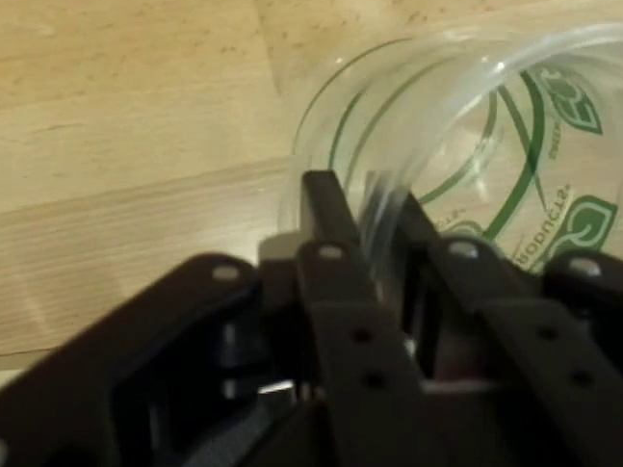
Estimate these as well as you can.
(1) So how much further back is the spot at [411, 167] than the spot at [321, 345], then, in centimetres? Leave out the unit.
Solution: 5.9
(2) The spot at [120, 156]: less than 20cm from camera? True or false?
Solution: False
(3) Work out how far the spot at [72, 193] is from the camera's viewpoint. I need it in centimetres. Leave out the unit.
Solution: 28.2
(4) Distance, the spot at [230, 348] to the spot at [72, 193], in centimetres? Leave out the unit.
Solution: 18.7
(5) Where along the depth axis is the spot at [512, 9], counting from the camera, in centimetres? Leave out the unit.
Solution: 27.4
(6) What distance is the spot at [230, 348] from the camera at, in centimetres? Leave out the unit.
Solution: 11.9
(7) How much distance separates the camera from the spot at [554, 12], in centimetres? Leave out the unit.
Solution: 27.7
(8) What is the direct line distance between the spot at [512, 9] and the spot at [554, 12], in centimetres? Leave out the unit.
Solution: 1.6
